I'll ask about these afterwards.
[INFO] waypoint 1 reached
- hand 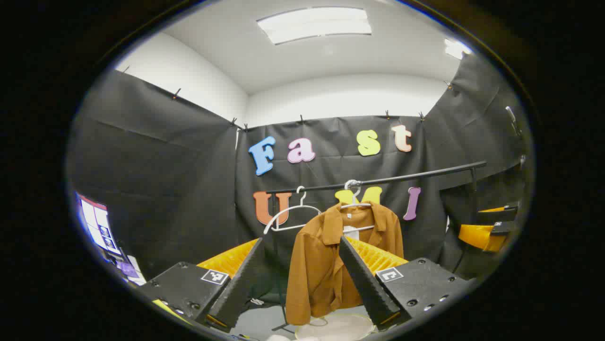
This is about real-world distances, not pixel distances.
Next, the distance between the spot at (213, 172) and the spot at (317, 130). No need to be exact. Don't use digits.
thirty-four inches
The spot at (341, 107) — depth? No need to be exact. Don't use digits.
sixty-five inches
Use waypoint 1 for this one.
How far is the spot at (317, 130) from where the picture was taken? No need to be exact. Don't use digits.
forty-five inches
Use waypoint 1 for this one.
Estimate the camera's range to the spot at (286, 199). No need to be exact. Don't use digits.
forty-one inches
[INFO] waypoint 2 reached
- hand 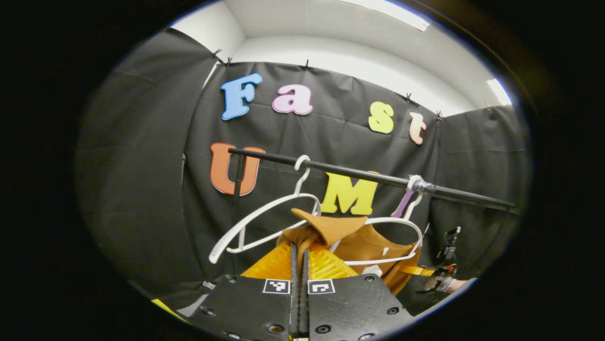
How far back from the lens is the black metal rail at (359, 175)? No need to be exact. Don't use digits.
nine inches
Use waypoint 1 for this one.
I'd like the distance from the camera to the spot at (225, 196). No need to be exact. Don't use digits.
forty inches
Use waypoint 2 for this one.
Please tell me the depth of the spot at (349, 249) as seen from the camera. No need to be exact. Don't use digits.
seven inches
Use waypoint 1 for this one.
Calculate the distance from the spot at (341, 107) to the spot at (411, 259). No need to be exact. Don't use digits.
seventy-seven inches
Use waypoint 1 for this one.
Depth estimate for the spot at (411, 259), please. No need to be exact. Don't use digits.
thirty-two inches
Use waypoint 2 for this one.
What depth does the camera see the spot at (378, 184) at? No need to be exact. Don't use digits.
twenty-nine inches
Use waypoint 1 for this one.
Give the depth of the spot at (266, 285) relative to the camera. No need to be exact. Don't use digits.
thirty-four inches
